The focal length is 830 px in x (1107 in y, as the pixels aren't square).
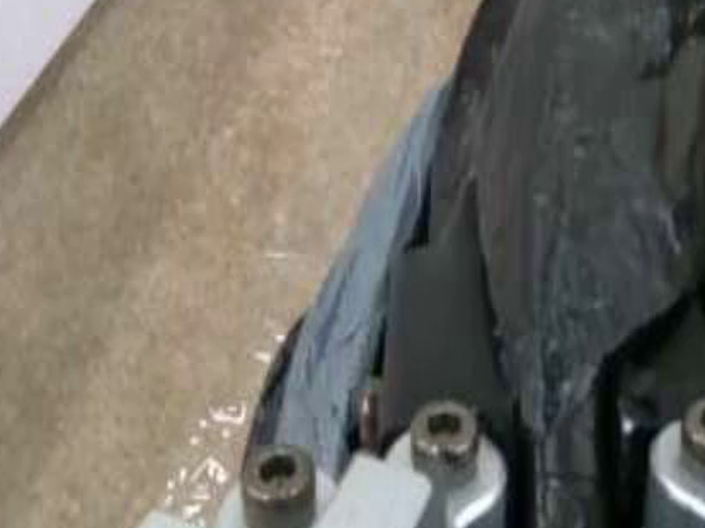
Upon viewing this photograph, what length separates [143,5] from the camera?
0.667m

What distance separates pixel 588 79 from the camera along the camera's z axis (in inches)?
4.52

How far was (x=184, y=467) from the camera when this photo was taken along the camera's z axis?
45.5cm

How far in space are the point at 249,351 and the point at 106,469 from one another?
0.292ft

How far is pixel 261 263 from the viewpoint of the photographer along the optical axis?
524mm

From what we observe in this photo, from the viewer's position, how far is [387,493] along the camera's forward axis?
0.284 feet

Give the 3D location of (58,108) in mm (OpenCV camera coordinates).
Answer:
(-205, -83, 610)

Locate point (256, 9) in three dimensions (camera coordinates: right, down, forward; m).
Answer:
(-0.073, -0.149, 0.657)

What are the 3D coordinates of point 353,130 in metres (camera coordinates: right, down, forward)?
(0.003, -0.070, 0.580)

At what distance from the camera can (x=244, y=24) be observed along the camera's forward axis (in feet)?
2.126

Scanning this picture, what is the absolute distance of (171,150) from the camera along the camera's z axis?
0.581 meters

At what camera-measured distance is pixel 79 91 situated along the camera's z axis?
61.7 cm

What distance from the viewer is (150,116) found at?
59.9cm
